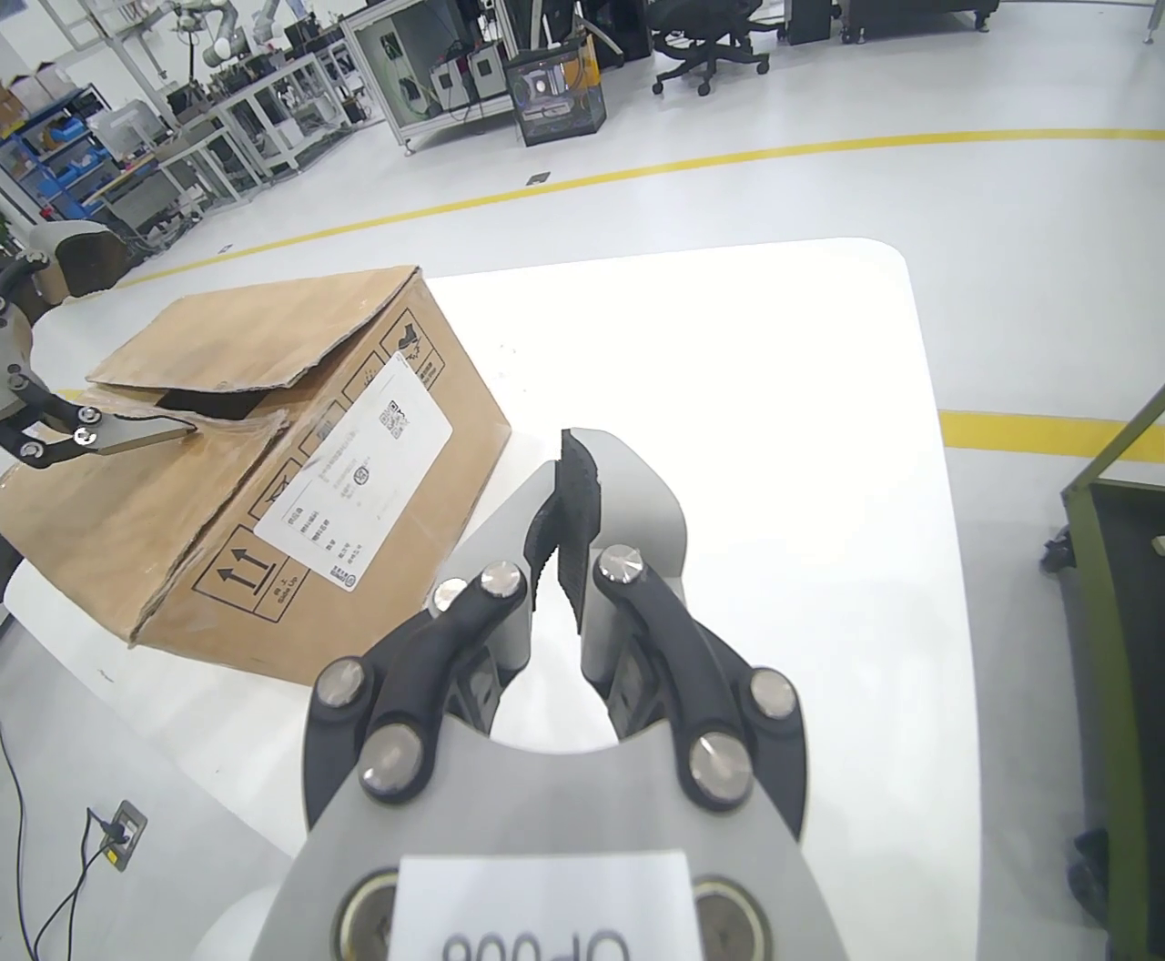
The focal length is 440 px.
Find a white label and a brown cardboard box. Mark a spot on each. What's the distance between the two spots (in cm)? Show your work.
White label: at (333, 515), depth ≈ 24.3 cm
Brown cardboard box: at (147, 535), depth ≈ 19.9 cm
Gap across the image ≈ 6.7 cm
Depth gap = 24.3 - 19.9 = 4.4 cm
Total distance = √(gap across the image² + depth gap²) = √(6.7² + 4.4²) = 8.0 cm
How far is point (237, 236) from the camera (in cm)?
326.1
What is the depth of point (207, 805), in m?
0.920
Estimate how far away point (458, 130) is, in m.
3.056
